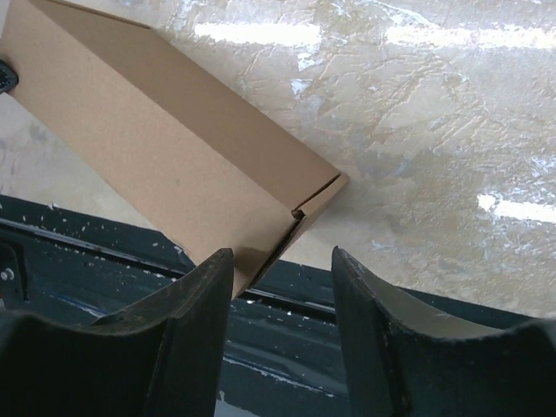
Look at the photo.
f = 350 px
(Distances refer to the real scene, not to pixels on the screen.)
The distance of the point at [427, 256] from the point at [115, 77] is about 0.202m.
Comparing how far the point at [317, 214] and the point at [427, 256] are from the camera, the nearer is the point at [317, 214].
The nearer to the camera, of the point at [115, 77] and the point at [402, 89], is the point at [115, 77].
